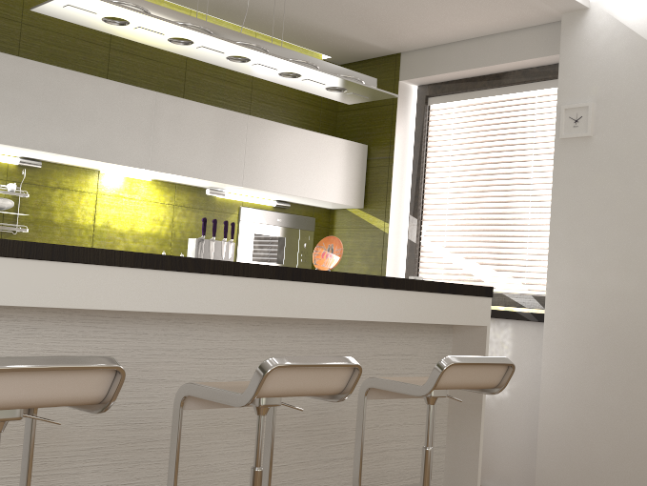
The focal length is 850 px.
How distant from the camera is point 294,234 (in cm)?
573

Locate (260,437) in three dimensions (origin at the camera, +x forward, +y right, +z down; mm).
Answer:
(2623, -196, 605)

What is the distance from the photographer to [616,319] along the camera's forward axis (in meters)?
4.29

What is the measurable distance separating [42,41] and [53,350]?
2264 millimetres

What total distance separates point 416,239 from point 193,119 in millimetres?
1735

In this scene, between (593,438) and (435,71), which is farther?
(435,71)

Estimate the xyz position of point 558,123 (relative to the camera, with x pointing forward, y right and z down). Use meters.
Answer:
(4.63, 1.28, -0.65)

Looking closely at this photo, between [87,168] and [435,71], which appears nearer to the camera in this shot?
[87,168]

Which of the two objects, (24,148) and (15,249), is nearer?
(15,249)

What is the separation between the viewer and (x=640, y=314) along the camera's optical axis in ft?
13.8

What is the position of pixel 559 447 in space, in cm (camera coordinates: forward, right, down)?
(444, 123, 107)

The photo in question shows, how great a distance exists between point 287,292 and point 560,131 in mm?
2097

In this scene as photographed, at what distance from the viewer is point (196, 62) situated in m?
5.16

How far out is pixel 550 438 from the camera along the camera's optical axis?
4.49 m

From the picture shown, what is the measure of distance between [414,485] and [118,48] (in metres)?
2.92

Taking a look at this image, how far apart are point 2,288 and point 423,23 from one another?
3281 millimetres

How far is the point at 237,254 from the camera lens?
5382mm

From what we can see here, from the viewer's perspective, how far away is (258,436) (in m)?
2.62

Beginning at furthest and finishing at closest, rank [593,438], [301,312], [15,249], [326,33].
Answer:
[326,33] > [593,438] > [301,312] > [15,249]

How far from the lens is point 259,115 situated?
5.52 meters

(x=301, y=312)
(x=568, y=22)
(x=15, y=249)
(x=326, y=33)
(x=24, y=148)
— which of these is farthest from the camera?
(x=326, y=33)

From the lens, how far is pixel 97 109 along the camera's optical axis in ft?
14.2

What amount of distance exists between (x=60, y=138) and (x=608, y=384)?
3010mm
